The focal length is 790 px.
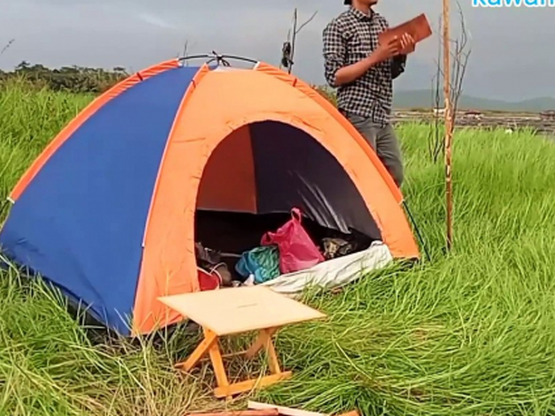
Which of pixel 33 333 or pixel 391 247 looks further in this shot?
pixel 391 247

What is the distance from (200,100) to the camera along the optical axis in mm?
2713

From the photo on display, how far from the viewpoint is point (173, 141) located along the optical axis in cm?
258

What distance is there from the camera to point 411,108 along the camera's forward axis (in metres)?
4.71

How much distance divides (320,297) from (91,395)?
92 centimetres

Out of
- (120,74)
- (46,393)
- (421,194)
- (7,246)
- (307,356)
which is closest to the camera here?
(46,393)

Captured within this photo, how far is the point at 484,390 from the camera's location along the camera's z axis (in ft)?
6.73

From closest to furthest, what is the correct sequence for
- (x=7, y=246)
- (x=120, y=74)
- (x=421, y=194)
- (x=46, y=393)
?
(x=46, y=393)
(x=7, y=246)
(x=421, y=194)
(x=120, y=74)

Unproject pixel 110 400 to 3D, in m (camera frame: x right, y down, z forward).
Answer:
(-0.43, 0.50, 2.02)

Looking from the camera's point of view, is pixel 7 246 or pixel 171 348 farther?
pixel 7 246

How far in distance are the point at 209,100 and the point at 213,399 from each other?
1100mm

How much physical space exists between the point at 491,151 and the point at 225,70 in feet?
5.89

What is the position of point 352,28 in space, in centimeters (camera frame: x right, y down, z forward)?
(30, -72, 316)

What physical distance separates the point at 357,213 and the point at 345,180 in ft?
0.48

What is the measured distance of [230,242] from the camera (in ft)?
11.1

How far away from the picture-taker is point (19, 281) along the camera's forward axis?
2597 mm

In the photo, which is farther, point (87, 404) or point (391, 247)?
point (391, 247)

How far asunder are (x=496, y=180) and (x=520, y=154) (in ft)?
1.55

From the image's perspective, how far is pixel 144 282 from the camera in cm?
237

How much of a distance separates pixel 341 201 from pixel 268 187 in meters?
0.46

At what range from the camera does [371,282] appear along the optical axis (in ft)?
9.15

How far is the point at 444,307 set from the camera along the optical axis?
257 cm

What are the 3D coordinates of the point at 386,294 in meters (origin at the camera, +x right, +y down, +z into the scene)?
(0.38, 0.30, 2.72)
